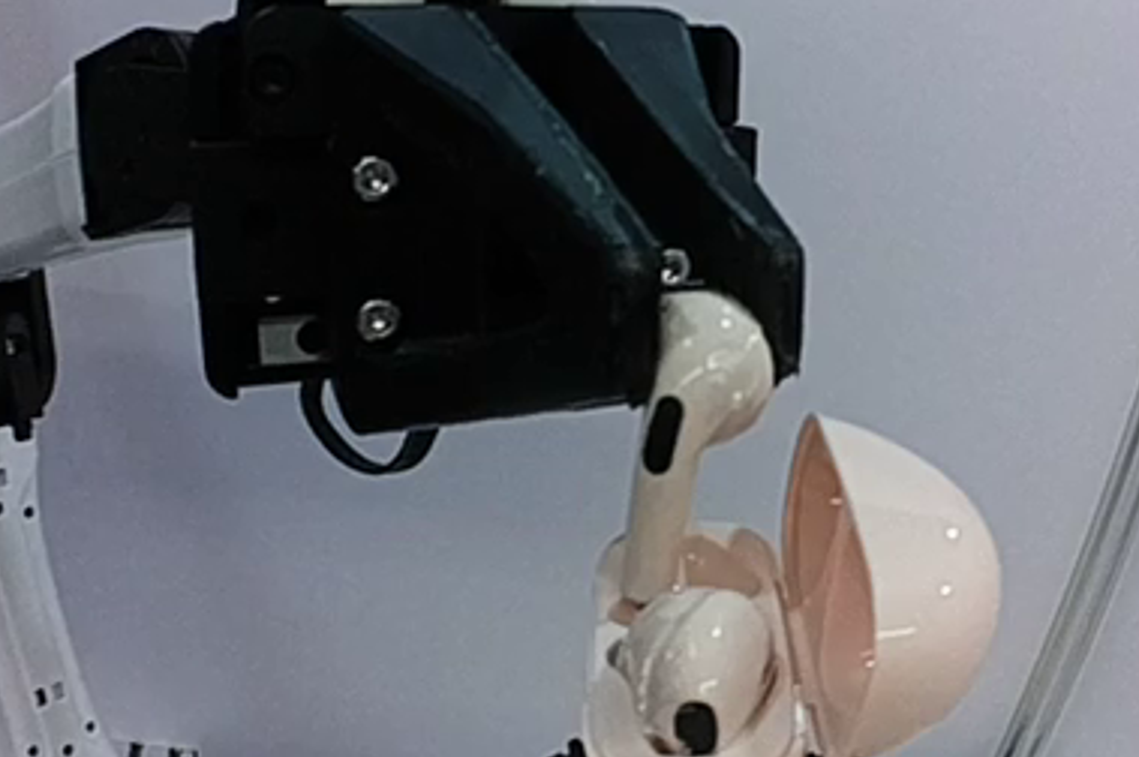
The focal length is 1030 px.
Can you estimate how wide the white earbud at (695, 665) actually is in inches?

0.5 in.

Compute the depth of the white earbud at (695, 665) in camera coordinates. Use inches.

3.2 in.

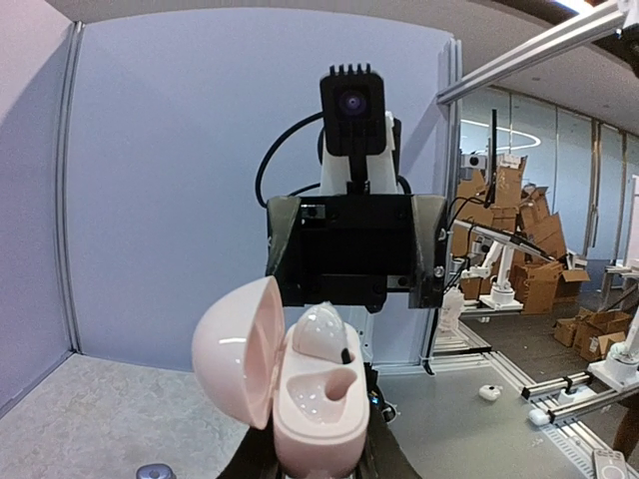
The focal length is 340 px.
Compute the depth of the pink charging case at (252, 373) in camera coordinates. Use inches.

2.5 in.

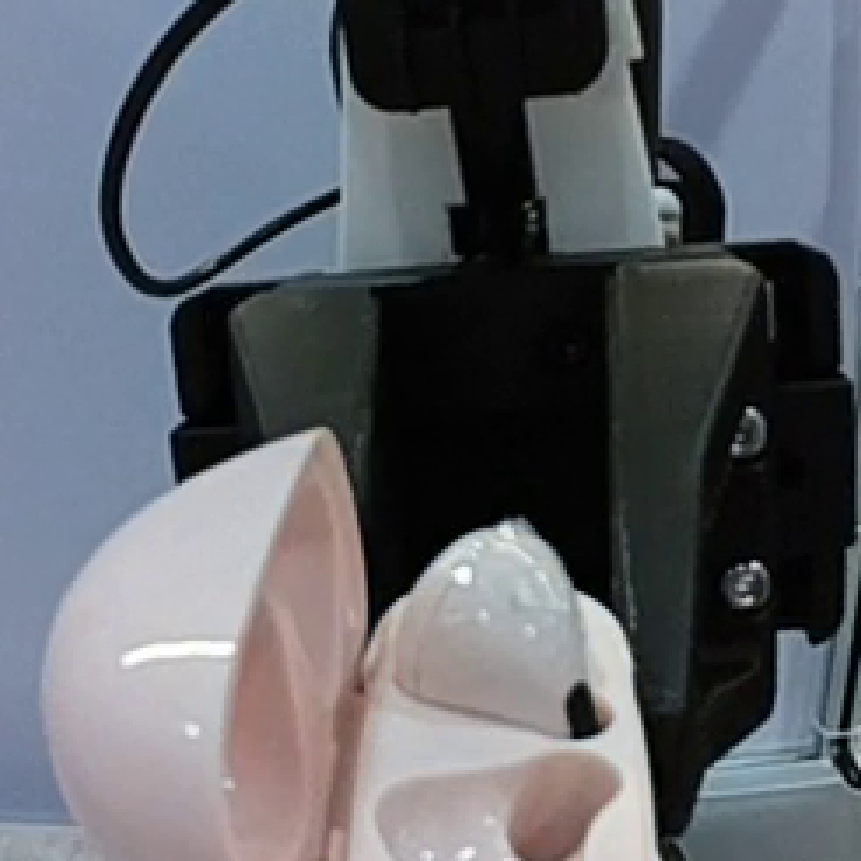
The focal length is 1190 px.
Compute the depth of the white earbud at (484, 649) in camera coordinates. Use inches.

3.2 in.

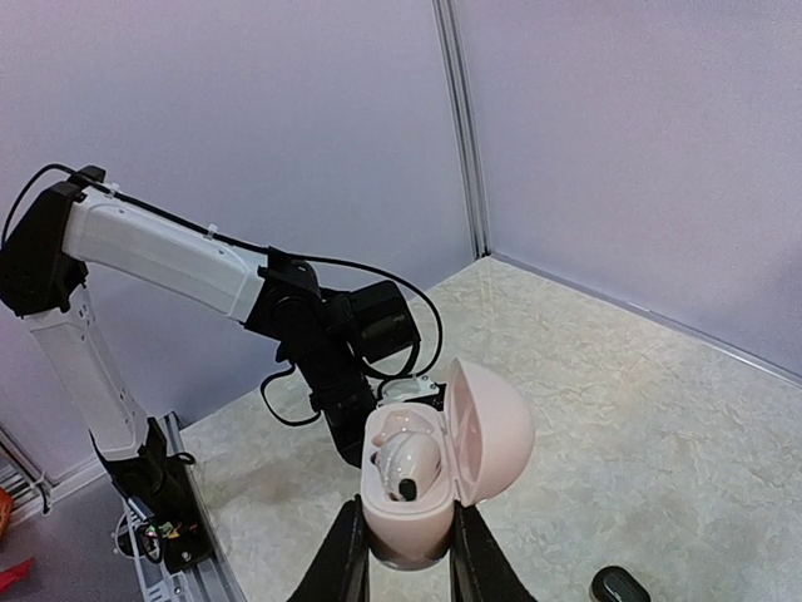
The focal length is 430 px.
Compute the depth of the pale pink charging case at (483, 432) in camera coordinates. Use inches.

3.1 in.

